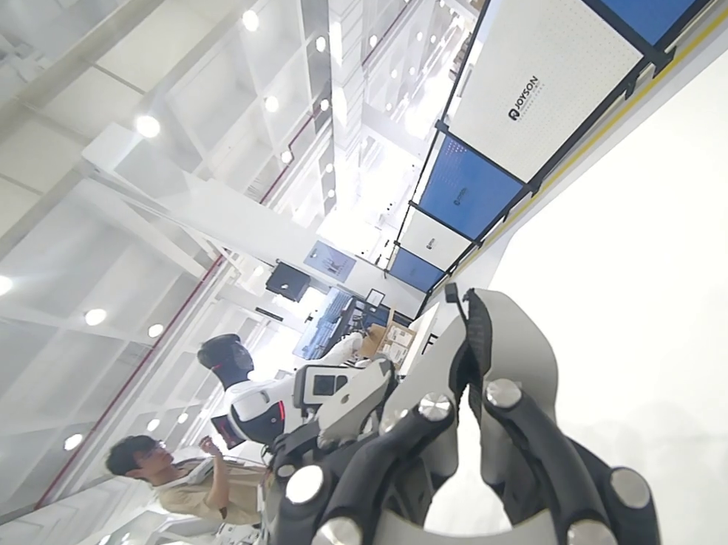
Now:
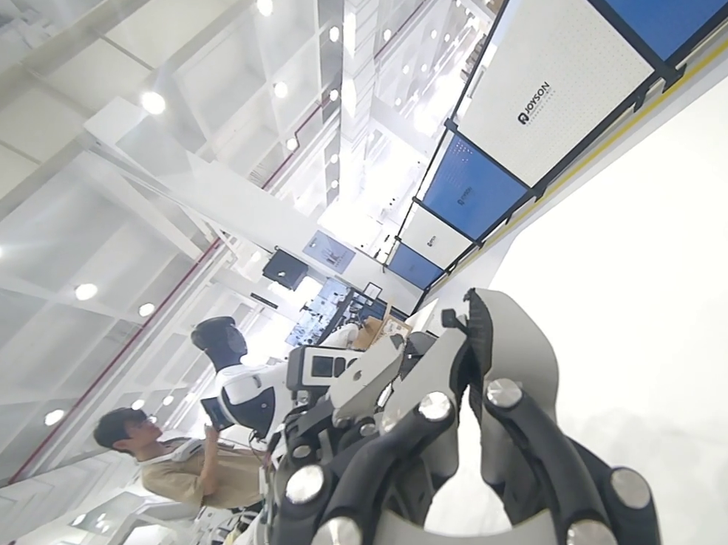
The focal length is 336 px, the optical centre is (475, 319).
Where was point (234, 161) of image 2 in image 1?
[231, 177]
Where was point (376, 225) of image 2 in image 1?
[375, 231]
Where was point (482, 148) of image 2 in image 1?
[474, 146]
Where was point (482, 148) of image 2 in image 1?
[474, 147]
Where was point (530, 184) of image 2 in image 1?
[525, 180]
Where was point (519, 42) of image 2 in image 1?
[505, 38]
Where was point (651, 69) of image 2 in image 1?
[640, 55]
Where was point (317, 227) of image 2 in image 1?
[317, 238]
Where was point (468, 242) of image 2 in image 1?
[467, 242]
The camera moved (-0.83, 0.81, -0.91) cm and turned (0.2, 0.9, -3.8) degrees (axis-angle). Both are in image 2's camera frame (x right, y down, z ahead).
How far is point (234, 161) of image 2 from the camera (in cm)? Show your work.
Match in image 1: (231, 177)
Lens distortion: too large to triangulate
Estimated depth ≈ 512.5 cm
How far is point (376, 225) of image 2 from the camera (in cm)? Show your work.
Match in image 1: (375, 231)
Lens distortion: small
With the camera's turn undone = (375, 231) rotated by (-0.2, -0.9, 3.8) degrees = (375, 225)
Parallax in x = 375 - 376 = -1 px, too small to triangulate
Estimated depth ≈ 599.2 cm
